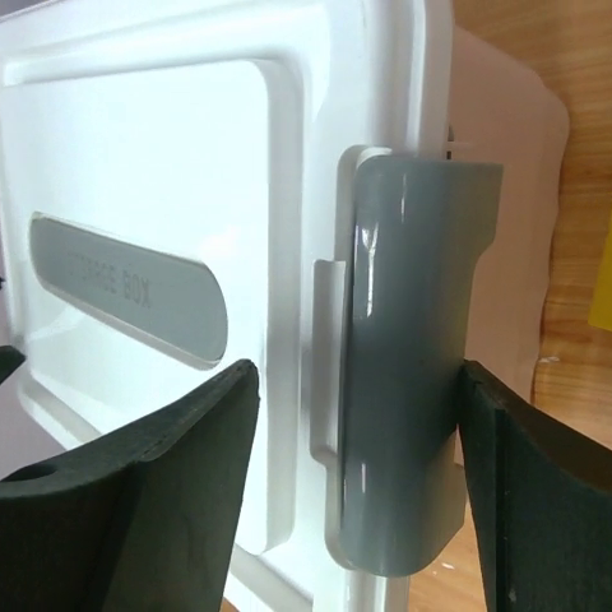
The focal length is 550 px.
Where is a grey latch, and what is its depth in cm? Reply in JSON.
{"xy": [426, 200], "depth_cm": 12.4}
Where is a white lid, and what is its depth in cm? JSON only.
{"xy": [182, 115], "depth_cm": 16.6}
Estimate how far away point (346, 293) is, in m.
0.137
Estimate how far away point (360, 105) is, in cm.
12.8
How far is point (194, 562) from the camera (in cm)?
9.6
